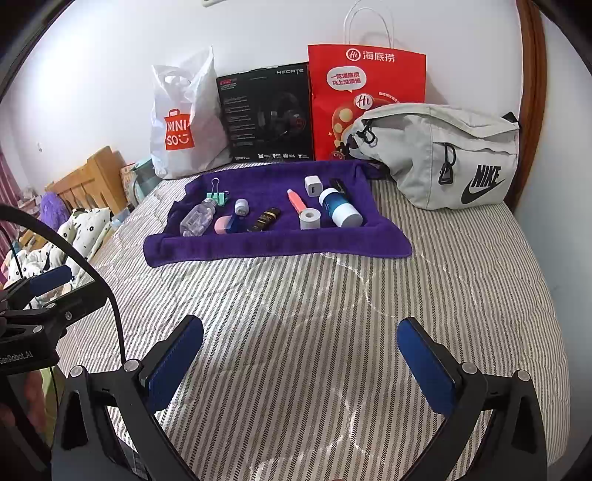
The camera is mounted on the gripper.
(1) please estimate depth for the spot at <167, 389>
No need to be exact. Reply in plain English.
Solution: Around 66 mm.
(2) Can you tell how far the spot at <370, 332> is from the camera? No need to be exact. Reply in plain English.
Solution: Somewhere near 223 mm.
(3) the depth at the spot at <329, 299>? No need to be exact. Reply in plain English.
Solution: 257 mm or so.
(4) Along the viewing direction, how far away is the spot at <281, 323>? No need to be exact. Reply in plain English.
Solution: Roughly 240 mm from the viewpoint.
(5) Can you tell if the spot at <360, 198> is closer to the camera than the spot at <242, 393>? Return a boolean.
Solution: false
